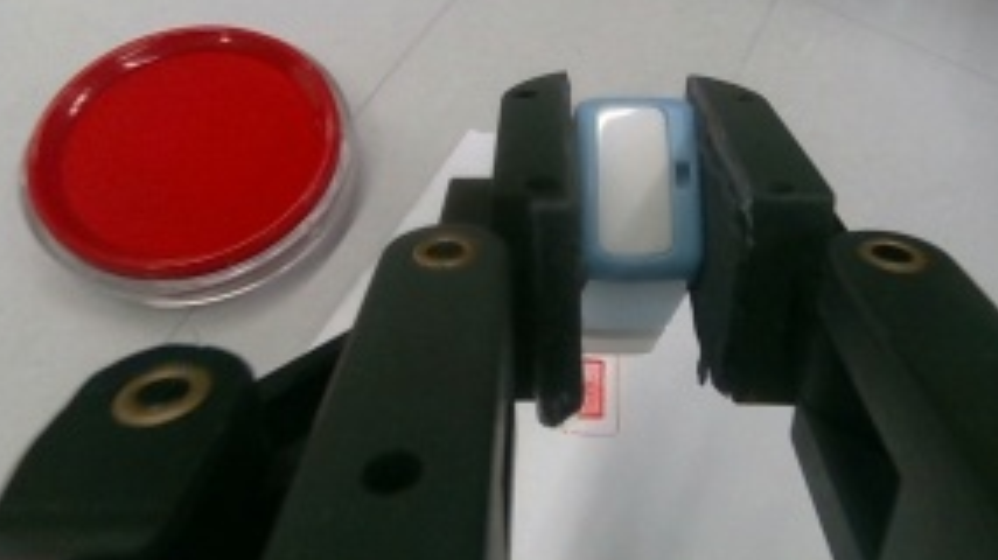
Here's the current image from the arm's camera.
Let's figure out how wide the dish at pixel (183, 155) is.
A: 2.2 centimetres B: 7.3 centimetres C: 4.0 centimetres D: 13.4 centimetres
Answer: B
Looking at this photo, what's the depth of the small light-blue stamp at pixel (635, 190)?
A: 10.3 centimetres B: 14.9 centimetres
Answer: A
